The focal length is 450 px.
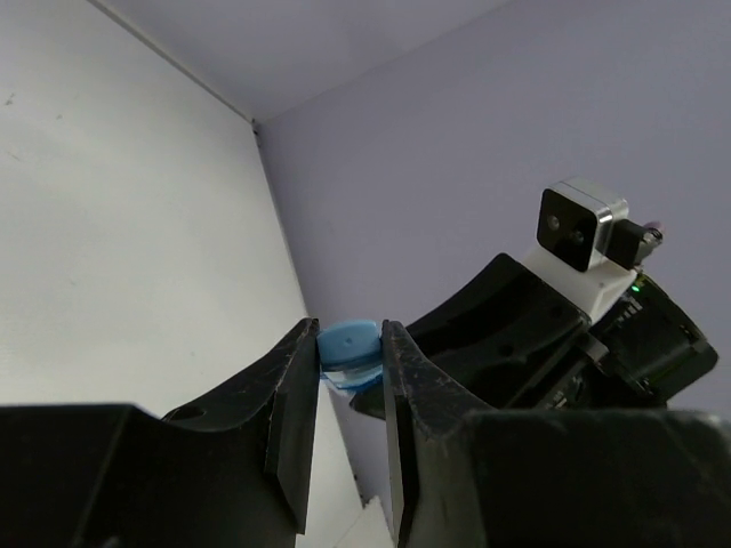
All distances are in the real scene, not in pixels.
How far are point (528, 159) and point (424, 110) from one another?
20.6 cm

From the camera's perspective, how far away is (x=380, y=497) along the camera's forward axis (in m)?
0.74

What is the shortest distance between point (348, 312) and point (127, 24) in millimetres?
528

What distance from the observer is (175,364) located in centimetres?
42.9

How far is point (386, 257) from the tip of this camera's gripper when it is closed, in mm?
650

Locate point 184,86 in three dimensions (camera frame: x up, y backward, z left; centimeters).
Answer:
(27.8, -63.4, 26.4)

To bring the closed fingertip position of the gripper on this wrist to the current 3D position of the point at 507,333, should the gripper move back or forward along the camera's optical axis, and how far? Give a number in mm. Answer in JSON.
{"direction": "forward", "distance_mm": 76}

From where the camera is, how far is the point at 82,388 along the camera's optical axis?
329 millimetres

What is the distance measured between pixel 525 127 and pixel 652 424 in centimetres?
79.9

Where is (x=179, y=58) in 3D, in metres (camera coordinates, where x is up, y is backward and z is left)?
(0.334, -0.668, 0.285)

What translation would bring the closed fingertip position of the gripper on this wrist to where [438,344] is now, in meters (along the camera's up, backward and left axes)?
(-0.017, -0.085, -0.042)

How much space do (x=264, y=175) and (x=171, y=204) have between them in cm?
31.1

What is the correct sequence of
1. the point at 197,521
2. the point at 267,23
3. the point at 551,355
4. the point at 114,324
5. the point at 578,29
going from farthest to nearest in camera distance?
the point at 578,29
the point at 267,23
the point at 114,324
the point at 551,355
the point at 197,521

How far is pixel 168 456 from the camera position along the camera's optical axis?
45mm

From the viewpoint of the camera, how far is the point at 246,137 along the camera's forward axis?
77.8cm

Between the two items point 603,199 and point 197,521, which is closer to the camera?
point 197,521

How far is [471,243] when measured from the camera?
75.4 cm

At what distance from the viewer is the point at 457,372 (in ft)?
0.71

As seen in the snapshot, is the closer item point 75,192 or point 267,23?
point 75,192

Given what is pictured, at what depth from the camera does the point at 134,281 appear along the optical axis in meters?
0.42

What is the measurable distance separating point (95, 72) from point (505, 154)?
23.30 inches

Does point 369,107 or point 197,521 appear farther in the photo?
point 369,107

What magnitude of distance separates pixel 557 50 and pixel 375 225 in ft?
1.39

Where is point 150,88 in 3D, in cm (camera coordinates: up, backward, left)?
(23.8, -54.8, 27.1)

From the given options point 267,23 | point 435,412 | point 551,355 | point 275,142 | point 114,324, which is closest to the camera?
point 435,412

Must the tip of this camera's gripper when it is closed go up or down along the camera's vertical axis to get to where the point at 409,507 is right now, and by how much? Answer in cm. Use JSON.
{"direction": "down", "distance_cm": 1.9}

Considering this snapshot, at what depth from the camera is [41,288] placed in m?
0.33
